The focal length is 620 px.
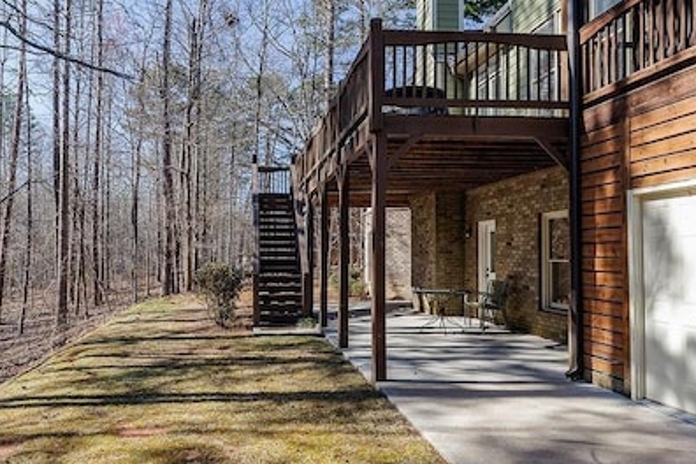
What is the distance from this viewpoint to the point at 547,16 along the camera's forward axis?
9.64 m

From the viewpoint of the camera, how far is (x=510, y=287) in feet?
34.2

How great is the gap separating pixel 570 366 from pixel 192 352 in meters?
5.14

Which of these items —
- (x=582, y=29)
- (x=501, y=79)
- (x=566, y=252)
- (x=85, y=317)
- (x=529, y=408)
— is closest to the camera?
(x=529, y=408)

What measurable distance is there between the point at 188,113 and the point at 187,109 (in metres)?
0.59

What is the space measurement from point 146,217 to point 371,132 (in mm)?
28137

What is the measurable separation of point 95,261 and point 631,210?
18.3 m

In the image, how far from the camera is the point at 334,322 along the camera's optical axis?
11.9 m

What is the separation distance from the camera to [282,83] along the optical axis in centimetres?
2171

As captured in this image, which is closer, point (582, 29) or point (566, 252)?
point (582, 29)

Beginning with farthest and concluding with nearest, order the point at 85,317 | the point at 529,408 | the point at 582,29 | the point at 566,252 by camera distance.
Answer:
the point at 85,317, the point at 566,252, the point at 582,29, the point at 529,408

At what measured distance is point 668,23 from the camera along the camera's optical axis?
19.1 feet

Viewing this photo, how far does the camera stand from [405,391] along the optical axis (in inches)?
254

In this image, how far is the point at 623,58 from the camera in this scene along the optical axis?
6619mm

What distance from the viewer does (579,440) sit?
4946 mm

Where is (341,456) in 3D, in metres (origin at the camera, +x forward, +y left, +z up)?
(4.64, 0.06, -1.67)

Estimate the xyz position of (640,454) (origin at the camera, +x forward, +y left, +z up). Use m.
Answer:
(4.64, -2.02, -1.56)

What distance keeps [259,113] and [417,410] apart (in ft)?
55.0

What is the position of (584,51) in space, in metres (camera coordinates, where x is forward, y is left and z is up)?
(7.01, -2.49, 1.93)

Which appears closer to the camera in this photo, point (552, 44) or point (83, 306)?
point (552, 44)

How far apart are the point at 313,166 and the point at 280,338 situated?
335 centimetres

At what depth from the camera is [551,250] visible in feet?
30.6

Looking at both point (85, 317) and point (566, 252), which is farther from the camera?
point (85, 317)
